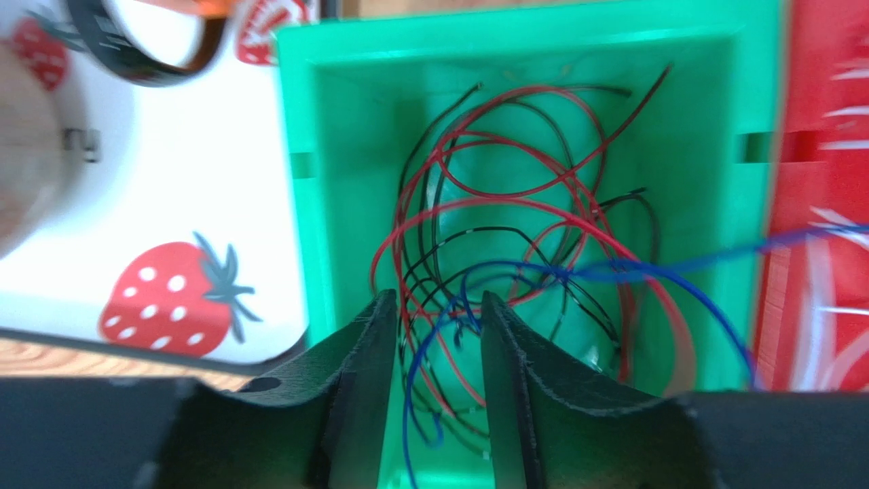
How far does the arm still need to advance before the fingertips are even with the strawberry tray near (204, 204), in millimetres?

69 millimetres

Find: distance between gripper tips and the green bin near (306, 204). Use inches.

2.2 inches

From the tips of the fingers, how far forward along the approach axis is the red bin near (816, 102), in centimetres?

0.6 centimetres

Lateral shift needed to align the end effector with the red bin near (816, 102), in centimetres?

right 8.4 centimetres

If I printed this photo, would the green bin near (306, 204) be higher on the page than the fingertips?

yes

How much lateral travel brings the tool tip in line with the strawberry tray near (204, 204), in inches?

left 4.4 inches

